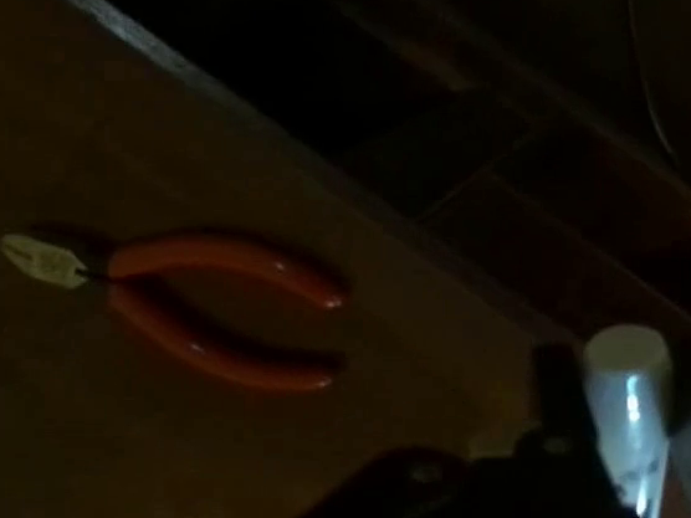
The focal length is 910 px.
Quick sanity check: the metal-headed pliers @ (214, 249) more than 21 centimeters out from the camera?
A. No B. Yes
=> B. Yes
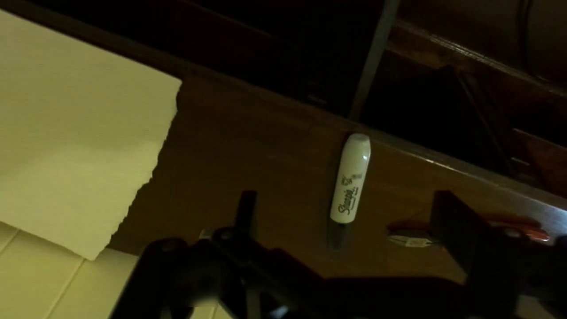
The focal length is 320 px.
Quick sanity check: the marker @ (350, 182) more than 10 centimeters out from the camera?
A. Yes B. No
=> A. Yes
